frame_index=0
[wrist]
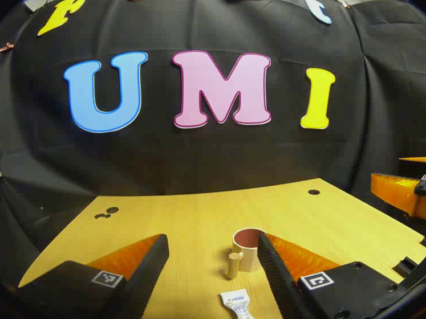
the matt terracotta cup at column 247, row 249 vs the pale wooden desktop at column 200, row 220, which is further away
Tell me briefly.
The pale wooden desktop is the more distant one.
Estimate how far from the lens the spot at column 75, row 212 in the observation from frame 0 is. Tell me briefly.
Around 67.4 centimeters.
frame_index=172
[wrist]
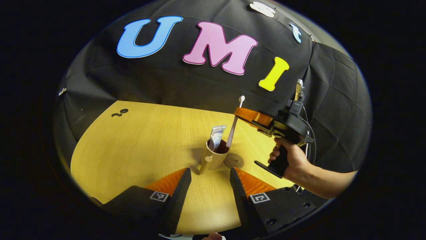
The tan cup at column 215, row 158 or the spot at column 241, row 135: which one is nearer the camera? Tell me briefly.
It's the tan cup at column 215, row 158.
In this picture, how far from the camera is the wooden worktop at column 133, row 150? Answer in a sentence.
The wooden worktop at column 133, row 150 sits about 29.6 centimeters away.
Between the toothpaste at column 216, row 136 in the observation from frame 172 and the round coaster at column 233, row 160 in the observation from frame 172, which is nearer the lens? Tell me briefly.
The toothpaste is nearer the lens.
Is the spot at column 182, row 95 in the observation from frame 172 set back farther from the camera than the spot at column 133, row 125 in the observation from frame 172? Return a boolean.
True
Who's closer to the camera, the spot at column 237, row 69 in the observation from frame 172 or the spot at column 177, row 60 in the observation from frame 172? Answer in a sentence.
It looks like the spot at column 177, row 60 in the observation from frame 172 is nearer.
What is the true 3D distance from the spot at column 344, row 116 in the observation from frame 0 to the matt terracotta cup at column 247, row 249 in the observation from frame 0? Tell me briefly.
That's roughly 81.2 centimeters.
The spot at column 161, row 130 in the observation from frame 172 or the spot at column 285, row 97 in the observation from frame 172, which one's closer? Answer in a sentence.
That would be the spot at column 161, row 130 in the observation from frame 172.
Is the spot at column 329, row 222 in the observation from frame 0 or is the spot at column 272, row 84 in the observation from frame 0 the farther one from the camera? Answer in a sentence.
The spot at column 272, row 84 in the observation from frame 0 sits farther back.
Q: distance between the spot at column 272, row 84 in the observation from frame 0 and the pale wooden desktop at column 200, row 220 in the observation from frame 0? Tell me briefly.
I get 61.1 centimeters.
